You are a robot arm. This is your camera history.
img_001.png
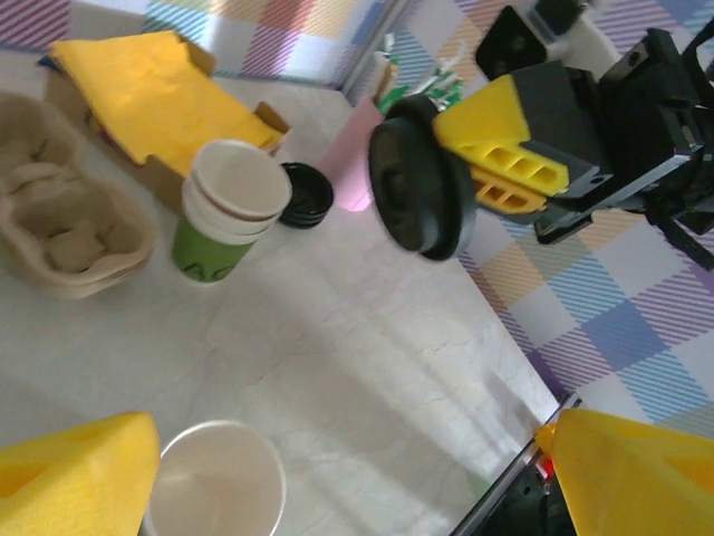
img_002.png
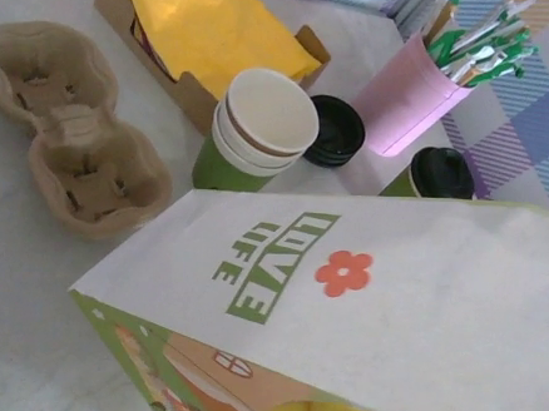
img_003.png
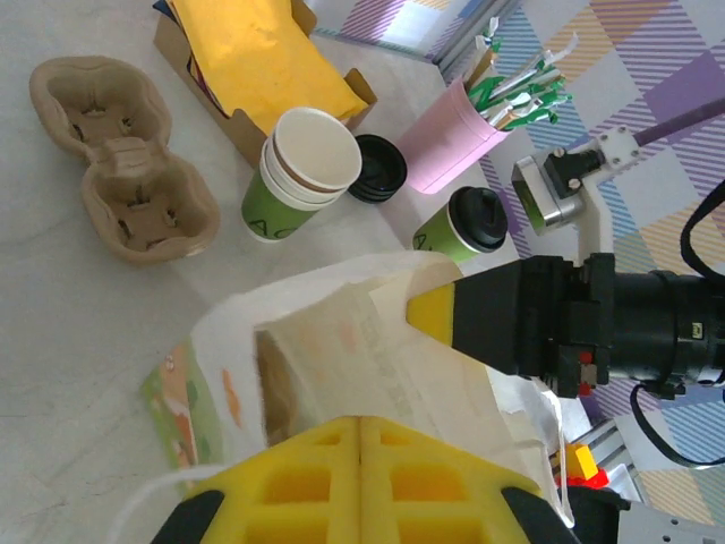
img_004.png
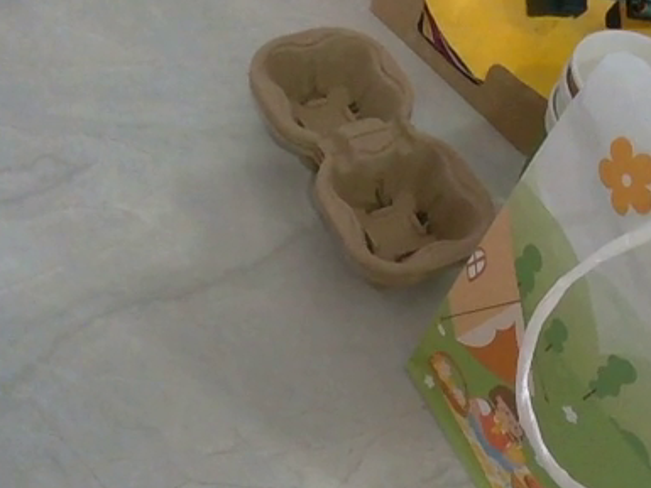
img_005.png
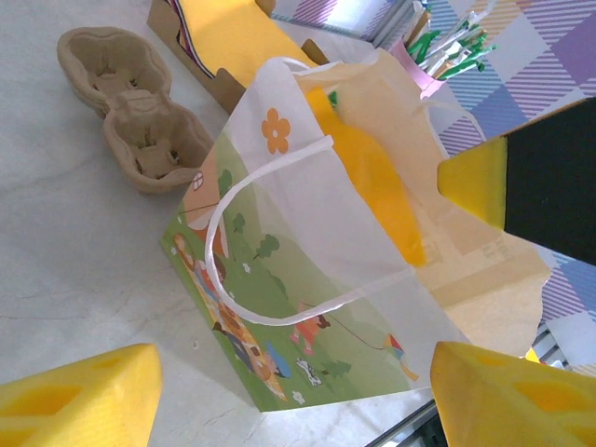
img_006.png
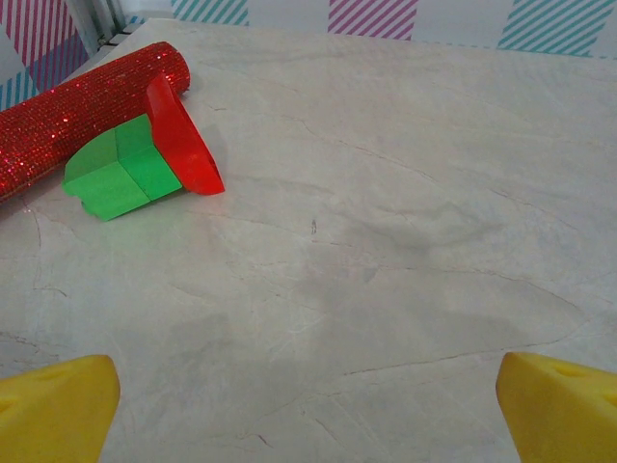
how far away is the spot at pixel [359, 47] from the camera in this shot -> about 36.0 centimeters
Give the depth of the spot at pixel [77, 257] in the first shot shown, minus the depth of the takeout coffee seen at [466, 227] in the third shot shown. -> -14.3 centimeters
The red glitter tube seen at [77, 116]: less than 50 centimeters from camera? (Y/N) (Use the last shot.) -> Y
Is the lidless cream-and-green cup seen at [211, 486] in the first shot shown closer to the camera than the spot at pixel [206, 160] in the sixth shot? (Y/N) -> N
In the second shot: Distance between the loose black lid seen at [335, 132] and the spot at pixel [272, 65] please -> about 11.3 centimeters
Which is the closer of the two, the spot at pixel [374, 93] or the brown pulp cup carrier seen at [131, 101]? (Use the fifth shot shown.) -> the spot at pixel [374, 93]
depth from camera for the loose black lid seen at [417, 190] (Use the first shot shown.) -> about 20.0 centimeters
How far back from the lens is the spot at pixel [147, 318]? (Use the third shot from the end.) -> about 42.0 centimeters
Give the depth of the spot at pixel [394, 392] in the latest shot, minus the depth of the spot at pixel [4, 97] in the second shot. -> -27.6 centimeters
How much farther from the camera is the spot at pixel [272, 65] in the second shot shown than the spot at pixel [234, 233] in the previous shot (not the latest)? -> 35.4 centimeters
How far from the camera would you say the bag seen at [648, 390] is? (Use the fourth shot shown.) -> about 22.1 centimeters
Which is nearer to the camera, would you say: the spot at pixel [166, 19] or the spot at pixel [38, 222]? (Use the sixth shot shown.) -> the spot at pixel [38, 222]
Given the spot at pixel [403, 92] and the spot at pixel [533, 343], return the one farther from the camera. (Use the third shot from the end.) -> the spot at pixel [403, 92]
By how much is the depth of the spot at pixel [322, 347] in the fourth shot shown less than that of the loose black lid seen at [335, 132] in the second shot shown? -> 21.7 centimeters
